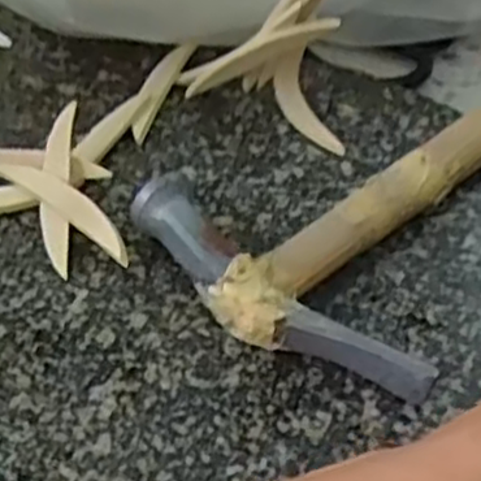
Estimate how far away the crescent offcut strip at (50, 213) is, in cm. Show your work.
Edges: (70, 101), (62, 279)
True span ≈ 7.7 cm
Span in pixels = √((70 − 62)² + (279 − 101)²) = 178 px
Focal length ≈ 870 px
Depth = focal length × true span ÷ span in pixels = 870 × 7.7 ÷ 178 = 37.6 cm
